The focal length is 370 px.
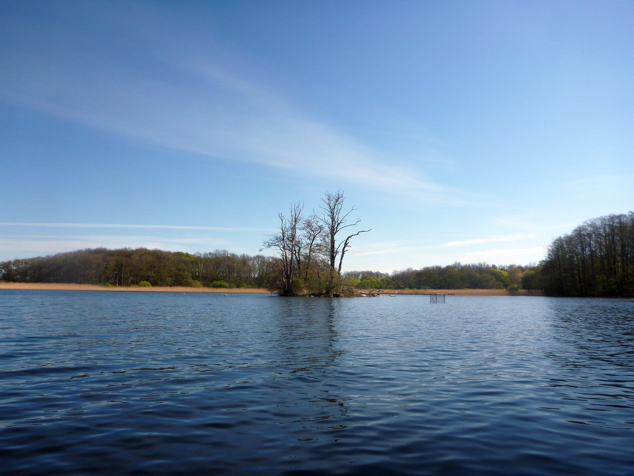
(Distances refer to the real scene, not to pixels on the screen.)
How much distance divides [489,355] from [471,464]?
8.82m

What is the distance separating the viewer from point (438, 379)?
8.95m

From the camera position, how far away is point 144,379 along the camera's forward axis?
332 inches

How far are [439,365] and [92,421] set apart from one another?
853cm

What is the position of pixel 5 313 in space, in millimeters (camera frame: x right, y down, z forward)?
(-20602, 4976, 24531)

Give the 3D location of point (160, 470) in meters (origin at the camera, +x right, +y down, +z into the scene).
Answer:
(-1.75, 2.61, 4.16)

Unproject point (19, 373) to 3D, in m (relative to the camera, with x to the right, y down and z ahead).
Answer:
(-7.07, 3.22, 8.81)

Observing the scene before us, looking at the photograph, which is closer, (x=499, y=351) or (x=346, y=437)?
(x=346, y=437)

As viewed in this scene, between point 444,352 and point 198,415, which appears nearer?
point 198,415

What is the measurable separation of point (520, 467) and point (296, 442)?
2.78 metres

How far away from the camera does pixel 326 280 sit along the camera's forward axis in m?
58.2

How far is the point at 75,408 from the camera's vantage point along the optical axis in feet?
21.0

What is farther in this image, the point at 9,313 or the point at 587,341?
the point at 9,313

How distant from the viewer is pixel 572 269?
3000 inches

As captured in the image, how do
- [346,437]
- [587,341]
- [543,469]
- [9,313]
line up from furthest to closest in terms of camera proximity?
[9,313]
[587,341]
[346,437]
[543,469]

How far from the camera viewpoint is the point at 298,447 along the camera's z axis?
4855 mm

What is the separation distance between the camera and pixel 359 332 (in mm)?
17656

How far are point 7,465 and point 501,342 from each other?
53.1ft

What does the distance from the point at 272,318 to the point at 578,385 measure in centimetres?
1780

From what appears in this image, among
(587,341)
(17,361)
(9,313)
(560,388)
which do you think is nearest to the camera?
(560,388)

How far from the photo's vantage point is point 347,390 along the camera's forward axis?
25.5 ft

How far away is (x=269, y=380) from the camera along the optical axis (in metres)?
8.50

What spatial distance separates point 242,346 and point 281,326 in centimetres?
658
